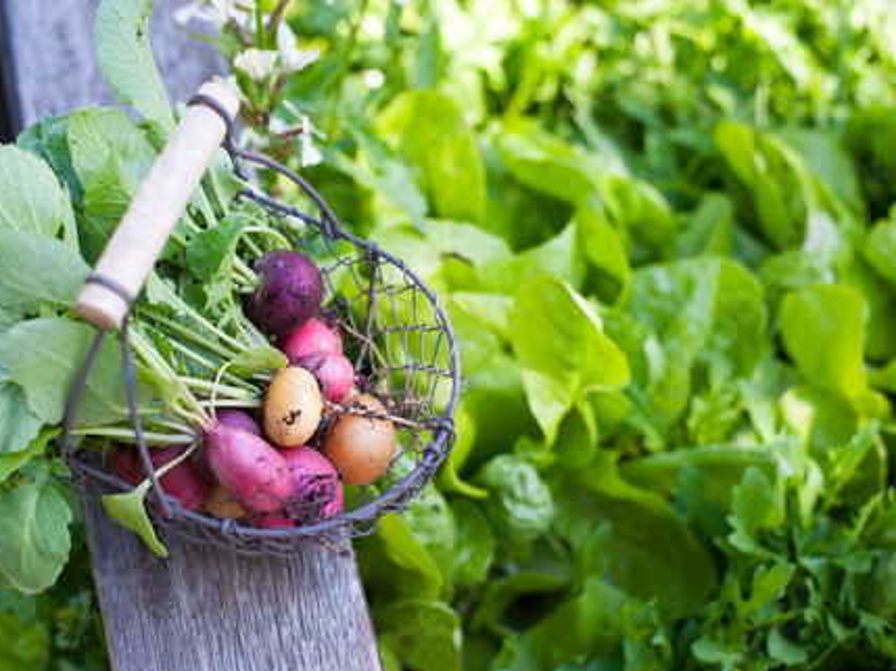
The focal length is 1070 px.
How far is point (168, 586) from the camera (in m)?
0.523
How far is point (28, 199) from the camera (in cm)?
45.8
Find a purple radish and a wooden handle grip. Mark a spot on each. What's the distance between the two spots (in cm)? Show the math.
Purple radish: at (249, 471), depth ≈ 44.5 cm
Wooden handle grip: at (155, 210), depth ≈ 41.9 cm
Offset in the image plane ≈ 11.0 cm
Depth offset = 44.5 - 41.9 = 2.6 cm
Total distance = √(offset in the image plane² + depth offset²) = √(11.0² + 2.6²) = 11.3 cm
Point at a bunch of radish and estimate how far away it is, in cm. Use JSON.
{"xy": [287, 421], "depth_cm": 46.3}
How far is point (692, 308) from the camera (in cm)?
74.2
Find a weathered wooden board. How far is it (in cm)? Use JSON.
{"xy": [232, 619], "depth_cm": 51.4}
